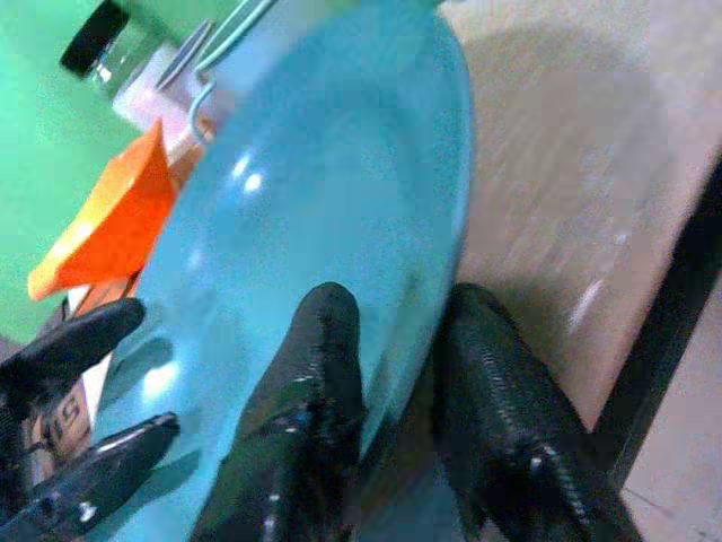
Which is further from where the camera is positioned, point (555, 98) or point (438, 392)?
point (555, 98)

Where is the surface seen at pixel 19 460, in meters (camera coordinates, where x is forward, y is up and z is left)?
(0.193, -0.082, 0.145)

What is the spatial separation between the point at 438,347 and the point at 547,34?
0.154 meters

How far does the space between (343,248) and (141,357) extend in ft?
0.446

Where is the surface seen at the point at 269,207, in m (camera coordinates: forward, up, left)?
(0.218, 0.028, 0.045)

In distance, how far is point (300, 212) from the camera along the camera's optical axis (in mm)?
191

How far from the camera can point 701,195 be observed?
0.106 meters

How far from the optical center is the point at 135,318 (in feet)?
0.728

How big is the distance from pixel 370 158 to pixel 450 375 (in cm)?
10.6

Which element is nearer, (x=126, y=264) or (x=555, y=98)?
(x=555, y=98)

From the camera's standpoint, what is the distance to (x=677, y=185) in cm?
11.0

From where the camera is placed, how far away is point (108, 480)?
16.5 centimetres

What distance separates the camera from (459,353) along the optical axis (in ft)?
0.233

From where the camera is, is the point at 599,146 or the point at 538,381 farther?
the point at 599,146

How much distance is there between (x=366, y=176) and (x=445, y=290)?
0.296 feet

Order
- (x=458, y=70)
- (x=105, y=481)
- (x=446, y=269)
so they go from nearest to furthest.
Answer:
1. (x=446, y=269)
2. (x=458, y=70)
3. (x=105, y=481)

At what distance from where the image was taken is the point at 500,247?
137mm

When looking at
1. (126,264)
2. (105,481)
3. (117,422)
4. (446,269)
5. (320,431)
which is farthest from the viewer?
(126,264)

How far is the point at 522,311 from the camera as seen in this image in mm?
120

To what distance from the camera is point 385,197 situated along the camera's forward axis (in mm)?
150

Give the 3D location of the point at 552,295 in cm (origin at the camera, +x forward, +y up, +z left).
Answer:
(11.6, -0.7, -4.8)

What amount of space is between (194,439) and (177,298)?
0.086 meters
